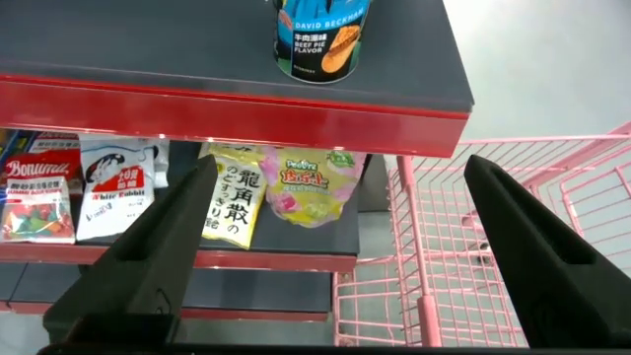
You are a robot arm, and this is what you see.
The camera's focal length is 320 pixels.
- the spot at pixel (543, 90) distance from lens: 174.2 cm
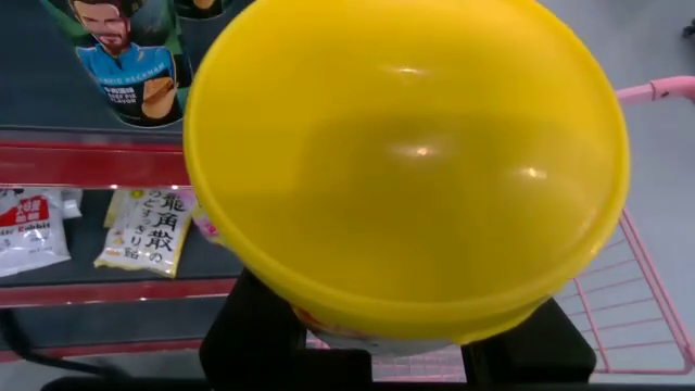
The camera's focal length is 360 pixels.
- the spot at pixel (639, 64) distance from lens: 208.7 cm
